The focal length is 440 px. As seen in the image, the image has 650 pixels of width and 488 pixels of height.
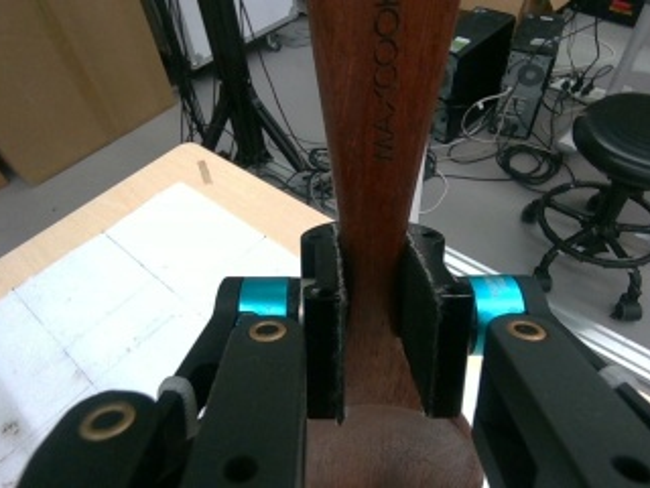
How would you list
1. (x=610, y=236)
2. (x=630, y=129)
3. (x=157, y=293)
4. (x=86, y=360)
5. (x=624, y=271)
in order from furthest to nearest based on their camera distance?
1. (x=624, y=271)
2. (x=610, y=236)
3. (x=630, y=129)
4. (x=157, y=293)
5. (x=86, y=360)

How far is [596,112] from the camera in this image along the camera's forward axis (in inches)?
39.67

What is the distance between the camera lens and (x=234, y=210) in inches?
24.96

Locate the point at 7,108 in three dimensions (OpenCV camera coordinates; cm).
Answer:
(-113.2, -48.1, 155.1)

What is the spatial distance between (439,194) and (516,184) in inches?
10.61

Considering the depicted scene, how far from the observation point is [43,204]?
1.662 meters

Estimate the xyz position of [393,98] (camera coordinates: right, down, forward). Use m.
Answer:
(0.011, -0.023, 0.069)

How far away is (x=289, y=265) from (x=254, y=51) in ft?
6.956

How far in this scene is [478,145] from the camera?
1.677 m

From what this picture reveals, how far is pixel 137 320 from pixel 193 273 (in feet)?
0.276

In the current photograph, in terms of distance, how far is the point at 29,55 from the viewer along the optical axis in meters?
1.527

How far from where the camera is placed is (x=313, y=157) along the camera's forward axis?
166.9cm

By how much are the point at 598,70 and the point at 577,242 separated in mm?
1136

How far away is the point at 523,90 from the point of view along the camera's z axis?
152.9cm

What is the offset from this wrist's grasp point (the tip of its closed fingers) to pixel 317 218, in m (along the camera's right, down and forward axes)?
(-0.018, -0.041, 0.496)

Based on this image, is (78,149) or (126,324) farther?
(78,149)

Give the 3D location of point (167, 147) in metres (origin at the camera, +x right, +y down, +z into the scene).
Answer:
(-0.663, -0.407, 1.851)

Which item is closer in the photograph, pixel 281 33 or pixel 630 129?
pixel 630 129

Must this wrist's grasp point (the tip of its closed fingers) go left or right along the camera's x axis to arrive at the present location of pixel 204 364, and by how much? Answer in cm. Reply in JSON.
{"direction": "left", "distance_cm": 2.7}

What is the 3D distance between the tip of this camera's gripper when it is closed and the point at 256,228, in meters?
0.503

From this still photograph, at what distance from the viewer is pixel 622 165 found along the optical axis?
36.11 inches

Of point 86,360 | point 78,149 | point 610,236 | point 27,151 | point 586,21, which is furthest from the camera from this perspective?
point 586,21

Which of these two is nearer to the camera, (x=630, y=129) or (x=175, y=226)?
(x=175, y=226)

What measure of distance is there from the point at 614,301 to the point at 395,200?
1373mm

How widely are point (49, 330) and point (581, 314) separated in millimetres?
1219

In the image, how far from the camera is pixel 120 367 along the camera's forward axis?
0.467 metres

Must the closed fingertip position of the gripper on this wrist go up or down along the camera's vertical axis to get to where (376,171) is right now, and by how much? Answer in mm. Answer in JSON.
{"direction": "up", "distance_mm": 19}
